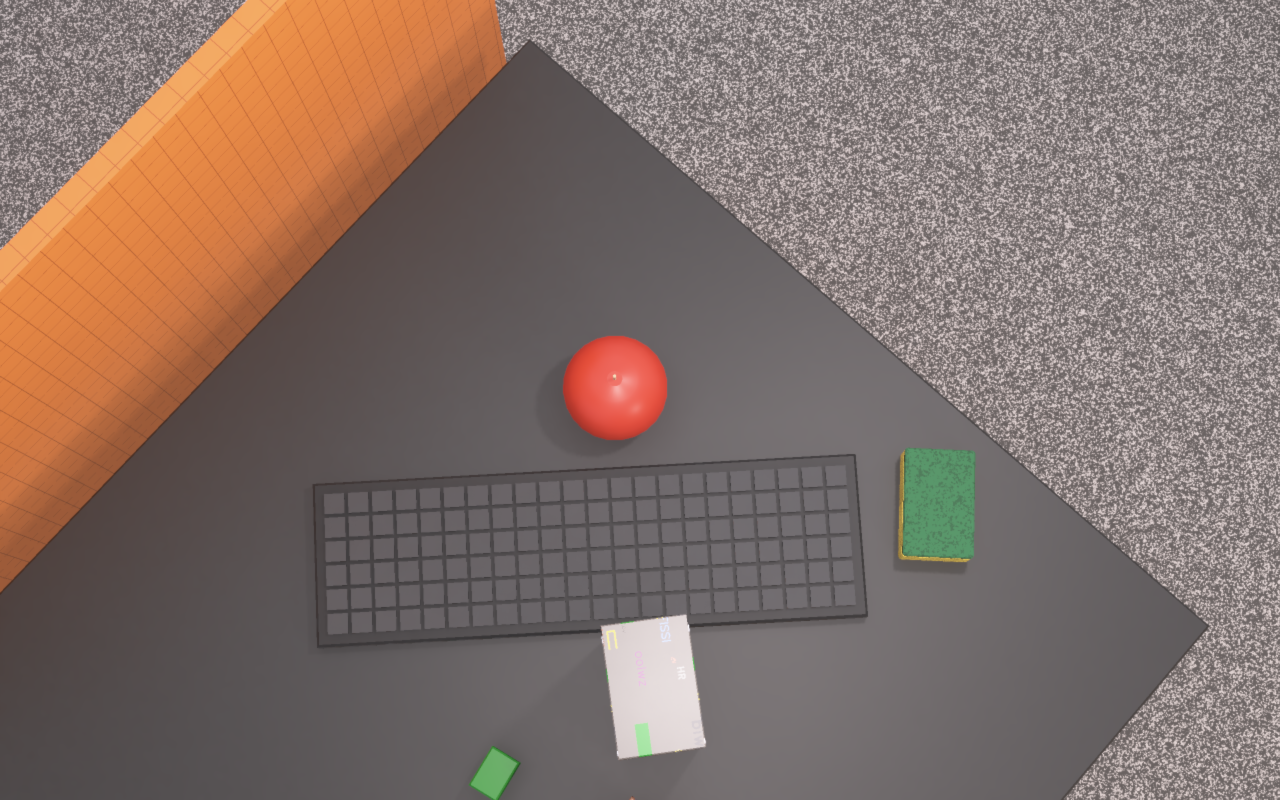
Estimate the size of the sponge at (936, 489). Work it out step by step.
True size: about 8.8 cm
Edges: (935, 560), (938, 449)
Size in the image = sqrt((938 - 935)^2 + (560 - 449)^2) = 111 px
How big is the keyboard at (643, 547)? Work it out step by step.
True size: about 43.2 cm
Edges: (315, 566), (861, 535)
Size in the image = sqrt((861 - 315)^2 + (566 - 535)^2) = 547 px
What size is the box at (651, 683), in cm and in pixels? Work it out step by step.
True size: about 9.4 cm
Edges: (643, 620), (662, 754)
Size in the image = sqrt((662 - 643)^2 + (754 - 620)^2) = 135 px
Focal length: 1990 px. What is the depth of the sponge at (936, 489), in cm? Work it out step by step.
Distance from the camera = focal length * true size / size in the image = 1990 * 8.8 / 111 = 157.8 cm
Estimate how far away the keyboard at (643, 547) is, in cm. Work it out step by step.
Distance from the camera = focal length * true size / size in the image = 1990 * 43.2 / 547 = 157.2 cm
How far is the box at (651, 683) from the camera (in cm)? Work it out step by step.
Distance from the camera = focal length * true size / size in the image = 1990 * 9.4 / 135 = 138.6 cm
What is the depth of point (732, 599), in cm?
156.5
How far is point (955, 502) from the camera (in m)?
1.565
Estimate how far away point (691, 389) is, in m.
1.613
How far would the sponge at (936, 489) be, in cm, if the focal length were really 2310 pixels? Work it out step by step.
Distance from the camera = focal length * true size / size in the image = 2310 * 8.8 / 111 = 183.1 cm
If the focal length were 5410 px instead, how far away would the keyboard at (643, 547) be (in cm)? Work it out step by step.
Distance from the camera = focal length * true size / size in the image = 5410 * 43.2 / 547 = 427.3 cm
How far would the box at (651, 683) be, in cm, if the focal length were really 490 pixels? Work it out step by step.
Distance from the camera = focal length * true size / size in the image = 490 * 9.4 / 135 = 34.1 cm
